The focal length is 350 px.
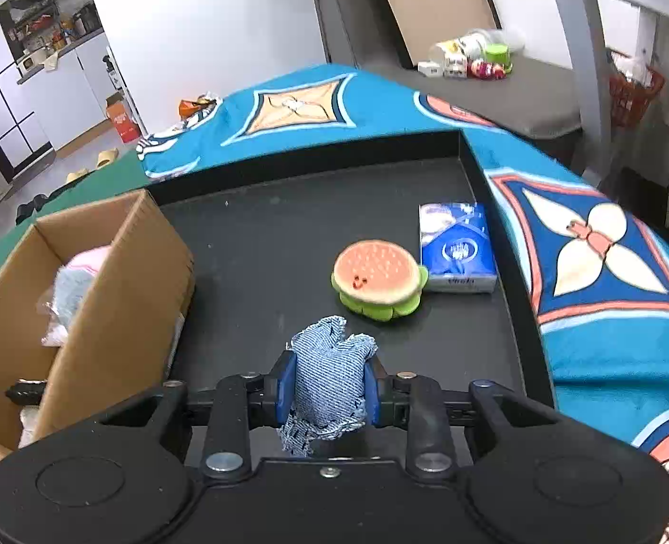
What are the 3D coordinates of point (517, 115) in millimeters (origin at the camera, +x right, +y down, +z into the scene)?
(270, -231, 440)

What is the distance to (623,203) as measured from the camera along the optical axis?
0.513 meters

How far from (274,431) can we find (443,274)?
0.146 meters

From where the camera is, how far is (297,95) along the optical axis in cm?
52.8

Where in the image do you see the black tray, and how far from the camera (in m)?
(271, 246), 0.303 m

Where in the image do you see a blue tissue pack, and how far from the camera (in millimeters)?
(456,246), 235 millimeters

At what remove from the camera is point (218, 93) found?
4.556ft

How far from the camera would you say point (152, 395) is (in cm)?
8.0

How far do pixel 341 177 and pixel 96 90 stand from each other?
8.554 feet

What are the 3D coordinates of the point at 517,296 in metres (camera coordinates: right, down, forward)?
(0.118, 0.016, 0.209)

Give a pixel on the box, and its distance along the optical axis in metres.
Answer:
(96, 312), 0.164 metres

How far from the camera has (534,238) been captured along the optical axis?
9.99 inches

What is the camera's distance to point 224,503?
0.046 metres

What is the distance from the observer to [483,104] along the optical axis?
484mm

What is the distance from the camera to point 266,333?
0.247 meters

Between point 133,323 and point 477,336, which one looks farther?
point 477,336

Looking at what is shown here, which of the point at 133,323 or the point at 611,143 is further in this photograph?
the point at 611,143

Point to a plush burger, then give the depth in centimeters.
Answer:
(378, 279), 22.0 centimeters

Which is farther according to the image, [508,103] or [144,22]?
[144,22]

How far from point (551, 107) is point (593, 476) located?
603 mm

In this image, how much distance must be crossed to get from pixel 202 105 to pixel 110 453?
57.44 inches
